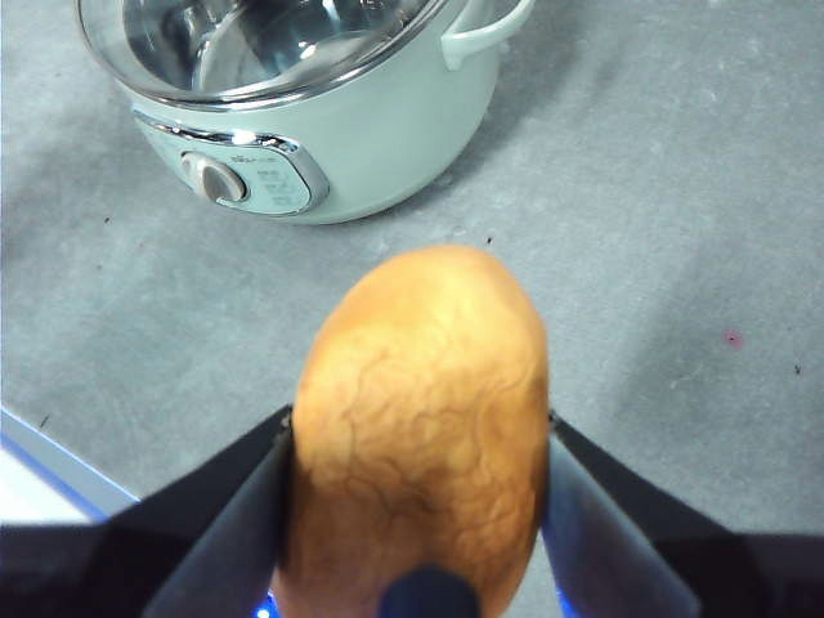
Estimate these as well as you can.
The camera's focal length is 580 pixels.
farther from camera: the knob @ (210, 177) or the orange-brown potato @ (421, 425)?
Looks like the knob.

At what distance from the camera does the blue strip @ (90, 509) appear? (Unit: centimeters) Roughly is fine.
It's 37 centimeters away.

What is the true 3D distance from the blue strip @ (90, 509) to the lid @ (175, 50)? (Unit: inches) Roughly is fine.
My estimate is 12 inches.

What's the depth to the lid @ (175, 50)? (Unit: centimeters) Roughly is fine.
Approximately 39 centimeters.

